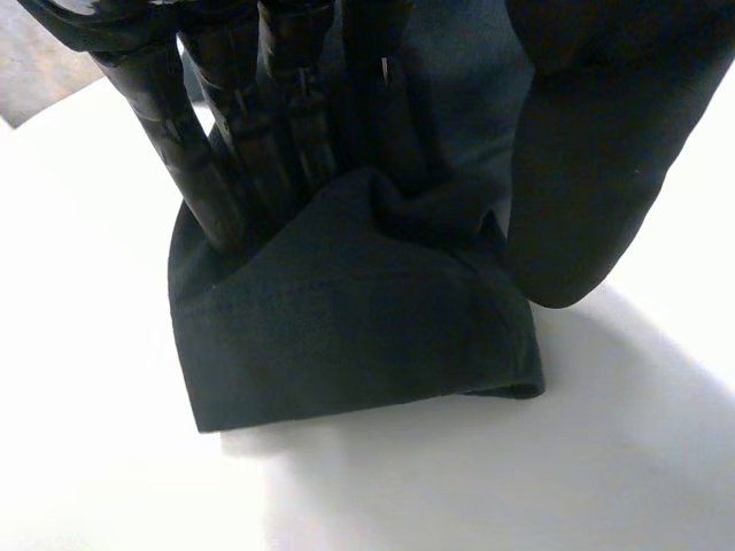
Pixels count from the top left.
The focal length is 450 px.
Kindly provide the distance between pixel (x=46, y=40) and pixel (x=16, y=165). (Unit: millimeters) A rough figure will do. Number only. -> 189
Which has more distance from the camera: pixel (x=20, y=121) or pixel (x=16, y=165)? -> pixel (x=20, y=121)
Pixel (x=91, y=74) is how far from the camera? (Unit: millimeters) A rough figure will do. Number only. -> 653
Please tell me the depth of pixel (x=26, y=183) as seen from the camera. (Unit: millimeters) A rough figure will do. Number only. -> 547
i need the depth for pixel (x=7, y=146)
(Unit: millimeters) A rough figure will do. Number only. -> 614
